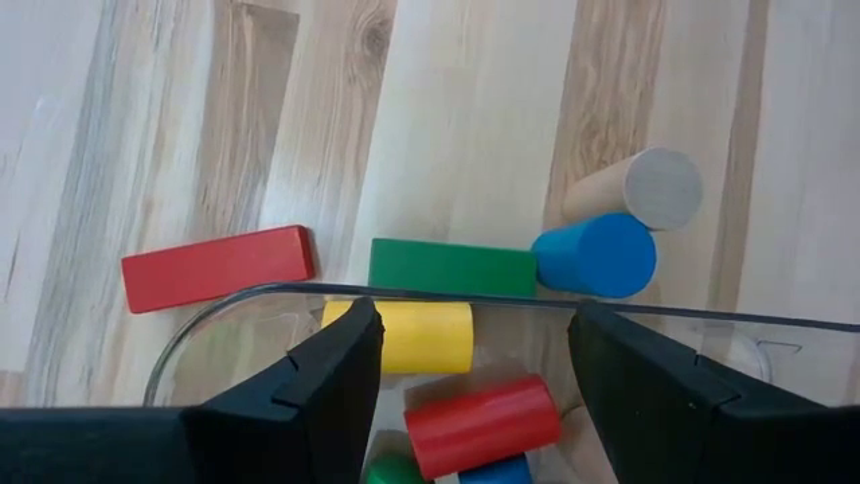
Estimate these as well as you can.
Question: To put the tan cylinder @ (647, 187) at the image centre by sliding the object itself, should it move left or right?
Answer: left

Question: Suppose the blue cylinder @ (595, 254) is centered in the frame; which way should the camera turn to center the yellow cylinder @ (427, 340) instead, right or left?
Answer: left

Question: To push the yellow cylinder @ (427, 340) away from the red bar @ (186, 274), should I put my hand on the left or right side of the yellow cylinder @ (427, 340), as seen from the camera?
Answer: left

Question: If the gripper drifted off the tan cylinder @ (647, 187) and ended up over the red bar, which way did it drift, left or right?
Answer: left

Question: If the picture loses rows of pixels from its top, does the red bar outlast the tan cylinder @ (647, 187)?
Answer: yes

